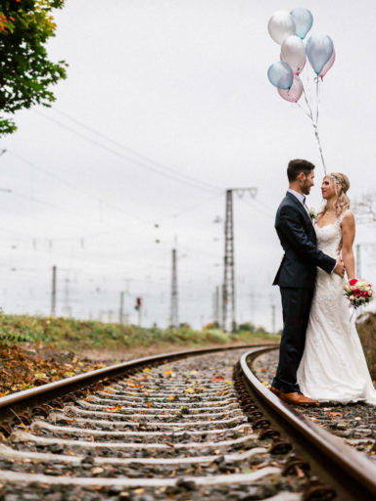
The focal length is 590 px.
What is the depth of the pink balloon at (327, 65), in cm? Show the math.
Edges: (335, 53), (320, 78)
Physical size ~ 33.7 cm
Size in the image = sqrt((335 - 320)**2 + (78 - 53)**2) = 29 px
Depth = focal length * physical size / size in the image = 590 * 33.7 / 29 = 685.6 cm
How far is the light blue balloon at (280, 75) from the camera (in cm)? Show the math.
Edges: (280, 61), (280, 89)
Physical size ~ 31.9 cm
Size in the image = 89 - 61 = 28 px
Depth = focal length * physical size / size in the image = 590 * 31.9 / 28 = 672.2 cm
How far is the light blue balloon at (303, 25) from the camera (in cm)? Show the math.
Edges: (301, 7), (301, 39)
Physical size ~ 38.2 cm
Size in the image = 39 - 7 = 32 px
Depth = focal length * physical size / size in the image = 590 * 38.2 / 32 = 704.3 cm
